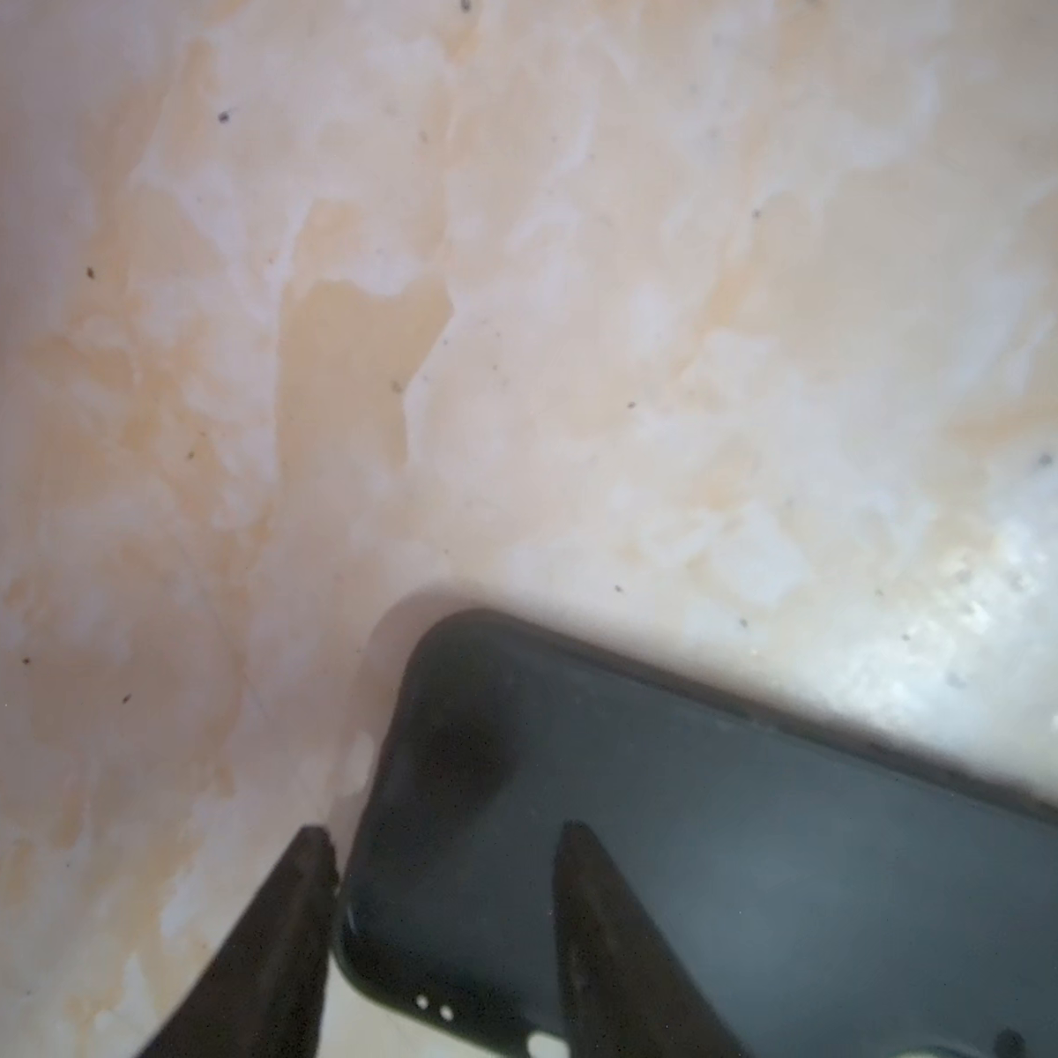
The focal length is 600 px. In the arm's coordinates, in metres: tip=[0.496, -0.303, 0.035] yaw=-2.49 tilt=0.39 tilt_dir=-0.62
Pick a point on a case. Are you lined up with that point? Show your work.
Case: at (820, 843)
Spot straight below the gripper: (447, 807)
Offset right in the picture ≈ 0.065 m
Offset up in the picture ≈ -0.003 m
Picture right, in the arm's axes = (cos(yaw), sin(yaw)) = (cos(-2.49), sin(-2.49)) = (-0.795, -0.606)
Picture up, in the arm's axes = (-sin(yaw), cos(yaw)) = (0.606, -0.795)
Move = offset right × picture right + offset up × picture up = 0.065 × (-0.795, -0.606) + (-0.003) × (0.606, -0.795) = (-0.053, -0.037) m
New position = tip + move = (0.496, -0.303) + (-0.053, -0.037) = (0.443, -0.340) m
Distance to move = √((-0.053)² + (-0.037)²) = 0.065 m
Lined up (within 0.02 m)? 0.065 ≥ 0.02, so no
